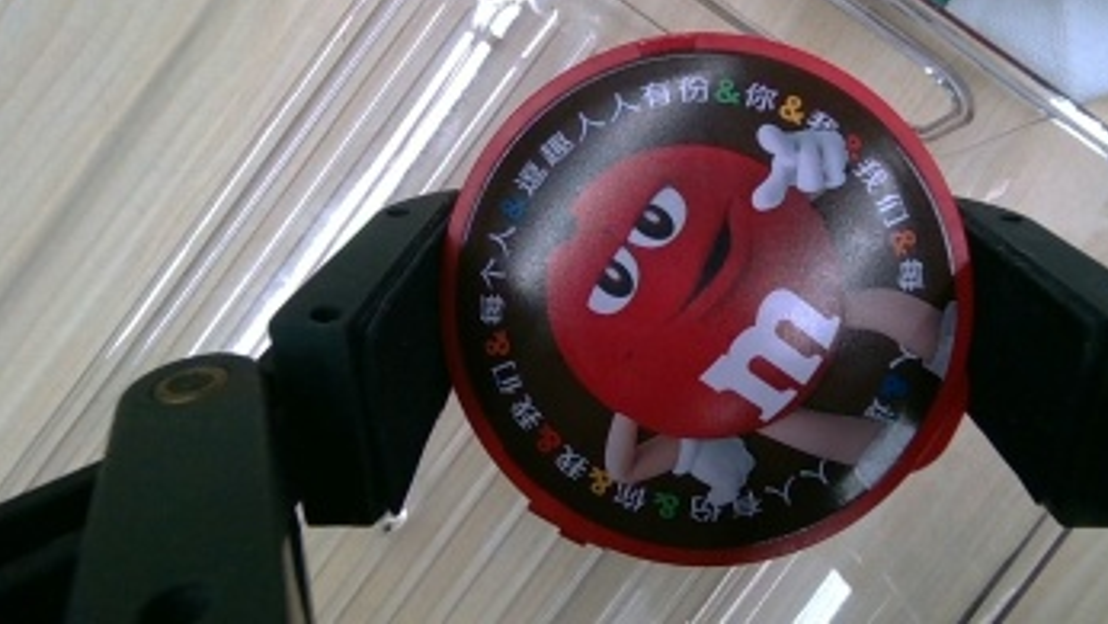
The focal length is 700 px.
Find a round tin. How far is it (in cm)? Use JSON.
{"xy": [709, 273], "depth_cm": 7.4}
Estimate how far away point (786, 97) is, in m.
0.07
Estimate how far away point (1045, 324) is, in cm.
7.3
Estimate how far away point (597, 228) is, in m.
0.07
